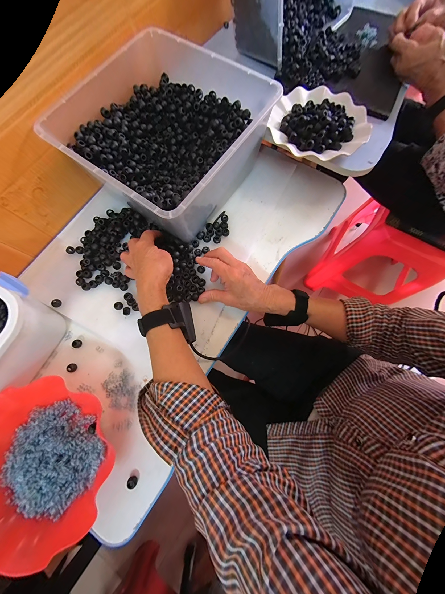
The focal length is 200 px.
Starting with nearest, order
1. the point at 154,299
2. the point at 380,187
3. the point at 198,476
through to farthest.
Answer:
1. the point at 198,476
2. the point at 154,299
3. the point at 380,187

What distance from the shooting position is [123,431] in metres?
0.350

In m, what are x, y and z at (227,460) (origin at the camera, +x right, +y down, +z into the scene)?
(0.005, 0.162, 0.201)

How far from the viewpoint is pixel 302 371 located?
1.429 feet

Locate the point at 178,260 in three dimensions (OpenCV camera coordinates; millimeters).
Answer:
(-84, -70, 391)

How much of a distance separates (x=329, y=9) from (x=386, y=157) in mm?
382

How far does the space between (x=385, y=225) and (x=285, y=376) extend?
0.557 metres

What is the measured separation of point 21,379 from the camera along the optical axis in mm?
347

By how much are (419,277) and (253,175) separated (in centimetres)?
64.4

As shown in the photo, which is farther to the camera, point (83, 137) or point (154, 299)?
point (83, 137)

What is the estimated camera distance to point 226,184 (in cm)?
43.4

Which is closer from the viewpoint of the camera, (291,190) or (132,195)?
(132,195)

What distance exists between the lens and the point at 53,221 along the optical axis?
434mm

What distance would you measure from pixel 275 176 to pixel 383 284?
99.6 cm

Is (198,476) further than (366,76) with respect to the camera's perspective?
No

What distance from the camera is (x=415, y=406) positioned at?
0.286m

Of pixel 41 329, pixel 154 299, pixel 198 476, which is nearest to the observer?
pixel 198 476

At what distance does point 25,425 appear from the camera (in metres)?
0.337

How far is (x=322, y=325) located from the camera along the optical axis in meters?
0.349

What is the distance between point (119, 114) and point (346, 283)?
0.926 metres

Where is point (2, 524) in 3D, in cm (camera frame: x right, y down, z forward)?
(-33.5, 34.7, 30.9)

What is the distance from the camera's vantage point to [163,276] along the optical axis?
0.304 metres

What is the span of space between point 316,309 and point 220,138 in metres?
0.366
